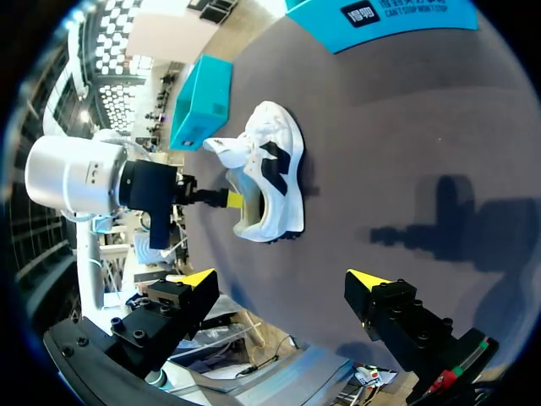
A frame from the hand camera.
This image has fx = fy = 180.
- distance from camera to pixel x=297, y=348? (Unit: centimetres)
- 90.0 cm
- Which is further into the scene, pixel x=181, y=79 or pixel x=405, y=131?
- pixel x=181, y=79
- how far is it pixel x=239, y=259 to pixel x=181, y=79
(Unit: centimetres)
- 746.6 cm
